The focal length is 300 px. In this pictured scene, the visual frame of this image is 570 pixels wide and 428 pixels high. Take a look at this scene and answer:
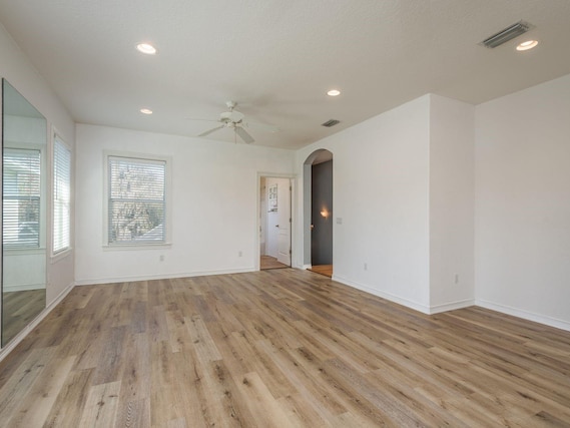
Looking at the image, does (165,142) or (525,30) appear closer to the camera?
(525,30)

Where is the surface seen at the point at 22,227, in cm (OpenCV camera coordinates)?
(-252, 13, 297)

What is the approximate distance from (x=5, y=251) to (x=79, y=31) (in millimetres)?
1958

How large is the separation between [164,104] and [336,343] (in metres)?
3.77

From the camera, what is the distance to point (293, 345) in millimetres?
2796

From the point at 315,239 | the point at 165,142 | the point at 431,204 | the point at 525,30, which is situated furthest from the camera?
the point at 315,239

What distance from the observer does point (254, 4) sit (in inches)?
85.9

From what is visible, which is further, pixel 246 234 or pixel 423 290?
pixel 246 234

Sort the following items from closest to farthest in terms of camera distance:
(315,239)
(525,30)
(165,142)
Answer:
(525,30), (165,142), (315,239)

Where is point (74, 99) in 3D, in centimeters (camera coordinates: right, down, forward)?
(-283, -154, 412)

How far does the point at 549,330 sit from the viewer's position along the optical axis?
3059mm

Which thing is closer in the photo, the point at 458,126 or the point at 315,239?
the point at 458,126

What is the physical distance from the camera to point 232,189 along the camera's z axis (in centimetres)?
632

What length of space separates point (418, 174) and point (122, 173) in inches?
197

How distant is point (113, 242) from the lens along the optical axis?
215 inches

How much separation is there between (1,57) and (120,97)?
1.46 m

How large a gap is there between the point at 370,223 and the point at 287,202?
308 cm

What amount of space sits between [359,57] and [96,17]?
2243mm

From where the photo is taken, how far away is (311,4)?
7.11ft

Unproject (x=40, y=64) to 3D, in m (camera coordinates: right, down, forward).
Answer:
(-2.52, -1.55, 3.18)

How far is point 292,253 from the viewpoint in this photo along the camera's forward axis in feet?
23.2

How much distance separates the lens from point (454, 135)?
12.6 ft

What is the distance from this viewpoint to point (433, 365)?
237 cm
